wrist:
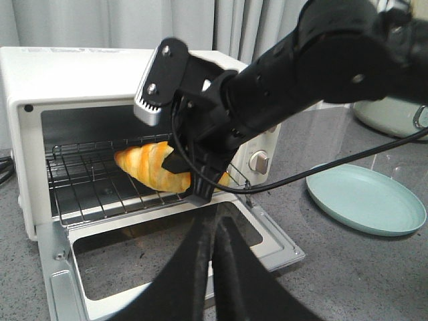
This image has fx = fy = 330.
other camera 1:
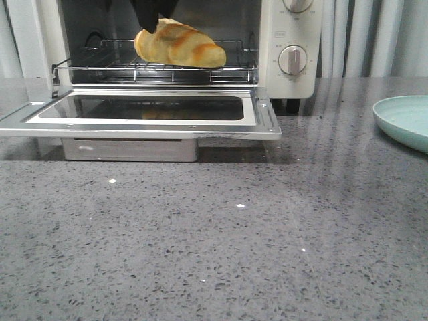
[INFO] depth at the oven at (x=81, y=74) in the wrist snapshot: 389 mm.
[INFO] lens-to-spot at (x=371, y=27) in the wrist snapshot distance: 190 mm.
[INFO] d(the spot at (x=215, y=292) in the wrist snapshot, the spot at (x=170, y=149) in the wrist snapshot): 327 mm.
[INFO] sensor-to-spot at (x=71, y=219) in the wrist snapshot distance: 401 mm.
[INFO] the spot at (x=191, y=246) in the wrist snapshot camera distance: 87 mm.
